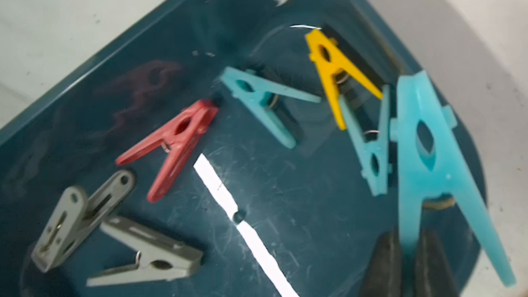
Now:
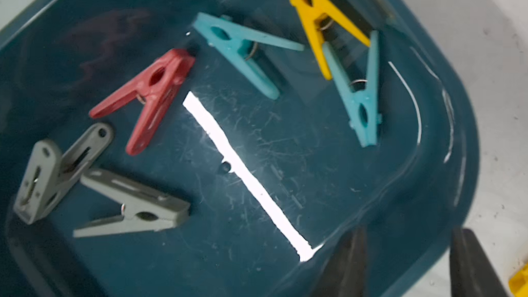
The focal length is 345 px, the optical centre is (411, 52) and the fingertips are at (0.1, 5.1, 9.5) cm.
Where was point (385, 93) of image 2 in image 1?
[396, 143]
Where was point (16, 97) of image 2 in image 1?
[51, 144]
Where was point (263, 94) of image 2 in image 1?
[280, 144]
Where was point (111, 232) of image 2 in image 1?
[124, 281]
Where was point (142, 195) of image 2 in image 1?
[158, 242]
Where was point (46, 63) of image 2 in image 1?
[81, 113]
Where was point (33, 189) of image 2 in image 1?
[55, 235]
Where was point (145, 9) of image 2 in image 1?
[177, 63]
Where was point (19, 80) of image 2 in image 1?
[56, 129]
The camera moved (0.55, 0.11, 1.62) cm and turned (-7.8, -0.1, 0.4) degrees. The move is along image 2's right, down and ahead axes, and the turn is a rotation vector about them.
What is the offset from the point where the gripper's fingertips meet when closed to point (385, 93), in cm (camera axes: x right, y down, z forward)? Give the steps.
Match in image 1: (396, 143)
Lens distortion: small
Corrected for the turn = (396, 143) rotated by (7.8, 0.1, -0.4) degrees = (397, 94)
Disparity in x = 397 - 385 = 12 px
Pixels from centre = 397 - 411 = -14 px
Depth = (focal length · move right - pixels from centre · move ahead) / disparity = (345 · 0.55 - (-14) · 1.62) / 12 = (189.75 - (-22.68)) / 12 = 212.43 / 12 = 17.7 cm
Right of the camera ≈ -1.3 cm
Down from the camera ≈ 1.9 cm
Offset = (right, down, depth) - fingertips = (-1.3, 1.9, 17.7) - (0.1, 5.1, 9.5) = (-1.4, -3.2, 8.2) cm
If I closed now, would that point be between the fingertips? no
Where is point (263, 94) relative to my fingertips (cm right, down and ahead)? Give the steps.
Match in image 1: (280, 144)
Lens distortion: small
Corrected for the turn = (280, 144) rotated by (7.8, 0.1, -0.4) degrees = (285, 96)
Disparity in x = 285 - 263 = 22 px
Pixels from centre = 285 - 411 = -126 px
Depth = (focal length · move right - pixels from centre · move ahead) / disparity = (345 · 0.55 - (-126) · 1.62) / 22 = (189.75 - (-204.12)) / 22 = 393.87 / 22 = 17.9 cm
Right of the camera ≈ -7.7 cm
Down from the camera ≈ 2.0 cm
Offset = (right, down, depth) - fingertips = (-7.7, 2.0, 17.9) - (0.1, 5.1, 9.5) = (-7.8, -3.1, 8.4) cm
If I closed now, would that point be between the fingertips? no
